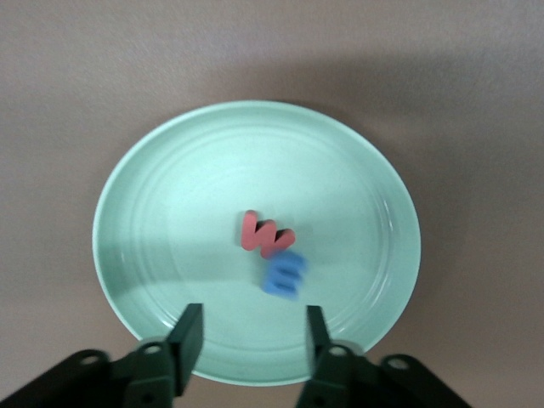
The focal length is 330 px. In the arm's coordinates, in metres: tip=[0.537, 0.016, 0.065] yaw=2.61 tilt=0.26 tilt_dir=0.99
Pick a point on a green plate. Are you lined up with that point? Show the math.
Green plate: pixel (280, 161)
Going straight down, the gripper lands at: (260, 264)
Error right in the picture ≈ 0.015 m
Error up in the picture ≈ 0.073 m
Picture right, in the arm's axes = (cos(yaw), sin(yaw)) = (cos(2.61), sin(2.61)) = (-0.862, 0.507)
Picture up, in the arm's axes = (-sin(yaw), cos(yaw)) = (-0.507, -0.862)
Move = error right * picture right + error up * picture up = 0.015 * (-0.862, 0.507) + 0.073 * (-0.507, -0.862) = (-0.050, -0.055) m
New position = tip + move = (0.537, 0.016) + (-0.050, -0.055) = (0.487, -0.039) m
Length of the move = sqrt((-0.050)^2 + (-0.055)^2) = 0.074 m
Lined up (within 0.02 m)? 0.074 >= 0.02, so no
